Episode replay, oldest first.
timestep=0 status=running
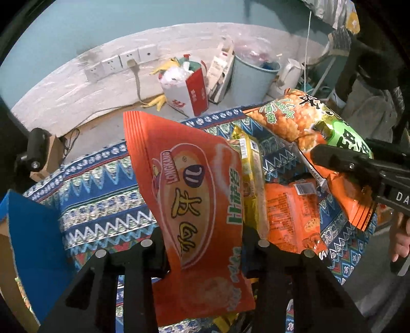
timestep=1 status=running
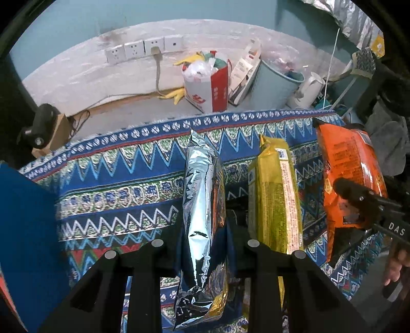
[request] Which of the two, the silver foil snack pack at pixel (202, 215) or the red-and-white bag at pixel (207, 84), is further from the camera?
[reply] red-and-white bag
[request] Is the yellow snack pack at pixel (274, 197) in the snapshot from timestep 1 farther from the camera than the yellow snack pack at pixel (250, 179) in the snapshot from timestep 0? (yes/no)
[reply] no
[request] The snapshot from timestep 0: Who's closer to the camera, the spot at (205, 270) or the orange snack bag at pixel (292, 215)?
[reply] spot at (205, 270)
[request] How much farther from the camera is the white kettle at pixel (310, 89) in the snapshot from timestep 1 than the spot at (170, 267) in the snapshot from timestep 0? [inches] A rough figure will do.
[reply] 25
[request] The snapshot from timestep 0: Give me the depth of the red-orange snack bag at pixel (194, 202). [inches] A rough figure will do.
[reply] 3
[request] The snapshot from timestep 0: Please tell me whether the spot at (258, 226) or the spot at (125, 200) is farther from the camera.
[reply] spot at (125, 200)
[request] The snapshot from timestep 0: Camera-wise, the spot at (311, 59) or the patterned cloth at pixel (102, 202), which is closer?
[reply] patterned cloth at pixel (102, 202)
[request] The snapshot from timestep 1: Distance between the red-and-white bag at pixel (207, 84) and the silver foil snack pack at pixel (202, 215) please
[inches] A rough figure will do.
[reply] 21
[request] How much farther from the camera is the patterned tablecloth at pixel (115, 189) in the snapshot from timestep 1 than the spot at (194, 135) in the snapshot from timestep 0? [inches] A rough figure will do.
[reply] 3
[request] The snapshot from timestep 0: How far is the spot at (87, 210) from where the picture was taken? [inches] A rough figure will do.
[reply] 7
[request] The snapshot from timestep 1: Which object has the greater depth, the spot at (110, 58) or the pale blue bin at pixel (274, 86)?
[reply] pale blue bin at pixel (274, 86)
